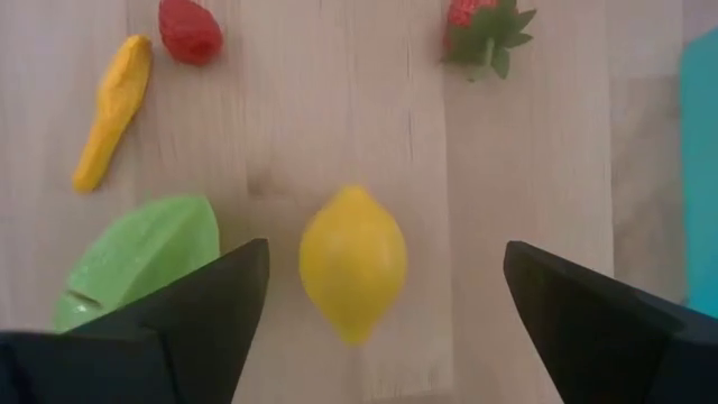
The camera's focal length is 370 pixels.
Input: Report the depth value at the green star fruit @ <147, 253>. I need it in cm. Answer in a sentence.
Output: Relative to the camera, the green star fruit @ <147, 253> sits at a depth of 12.3 cm.
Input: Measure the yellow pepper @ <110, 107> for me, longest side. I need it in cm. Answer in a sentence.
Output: Measured end to end, the yellow pepper @ <110, 107> is approximately 6.9 cm.
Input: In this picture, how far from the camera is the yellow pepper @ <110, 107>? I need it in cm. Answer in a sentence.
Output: The yellow pepper @ <110, 107> appears at a camera distance of 14.2 cm.
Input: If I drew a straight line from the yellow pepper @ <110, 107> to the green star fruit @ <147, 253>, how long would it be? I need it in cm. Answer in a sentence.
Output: From the yellow pepper @ <110, 107> to the green star fruit @ <147, 253> it is 6.3 cm.
